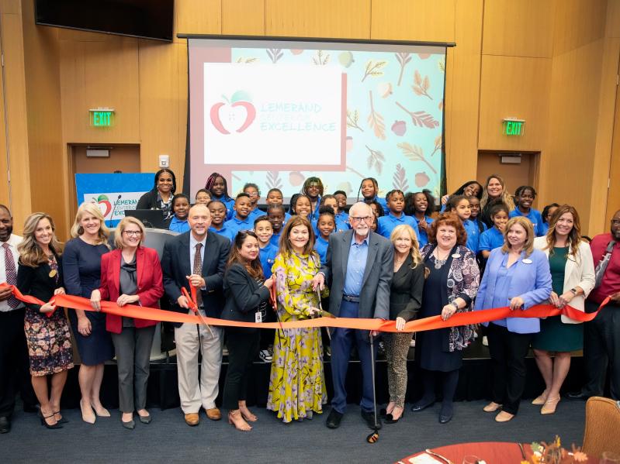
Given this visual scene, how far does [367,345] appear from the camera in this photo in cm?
371

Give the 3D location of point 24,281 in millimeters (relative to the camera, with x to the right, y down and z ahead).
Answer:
(-2135, 371, 3390)

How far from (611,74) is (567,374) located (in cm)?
450

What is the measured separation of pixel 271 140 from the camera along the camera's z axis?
24.1ft

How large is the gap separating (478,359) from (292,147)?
4.38 m

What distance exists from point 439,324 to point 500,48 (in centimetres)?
633

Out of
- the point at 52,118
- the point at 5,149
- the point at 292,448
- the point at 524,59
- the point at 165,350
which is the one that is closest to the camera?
the point at 292,448

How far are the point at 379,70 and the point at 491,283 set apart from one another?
4.62 metres

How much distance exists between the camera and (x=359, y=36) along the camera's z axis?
25.2ft

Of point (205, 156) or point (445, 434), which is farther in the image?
point (205, 156)

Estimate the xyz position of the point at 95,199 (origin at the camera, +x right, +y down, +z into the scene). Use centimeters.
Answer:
(-299, -45, 635)

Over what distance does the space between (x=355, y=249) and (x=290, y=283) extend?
584 millimetres

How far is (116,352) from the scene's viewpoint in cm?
368

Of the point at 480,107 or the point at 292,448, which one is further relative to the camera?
the point at 480,107

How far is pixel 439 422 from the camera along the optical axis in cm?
390

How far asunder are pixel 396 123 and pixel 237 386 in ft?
17.2

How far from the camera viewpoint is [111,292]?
3.53 meters

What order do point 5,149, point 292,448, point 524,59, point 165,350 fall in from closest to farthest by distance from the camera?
point 292,448, point 165,350, point 5,149, point 524,59

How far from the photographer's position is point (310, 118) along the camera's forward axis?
7390 mm

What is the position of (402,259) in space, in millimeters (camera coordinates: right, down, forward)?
(735, 223, 3710)

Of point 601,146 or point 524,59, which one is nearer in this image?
point 601,146

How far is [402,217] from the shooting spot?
5.24 meters

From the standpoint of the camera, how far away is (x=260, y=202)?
7609 mm
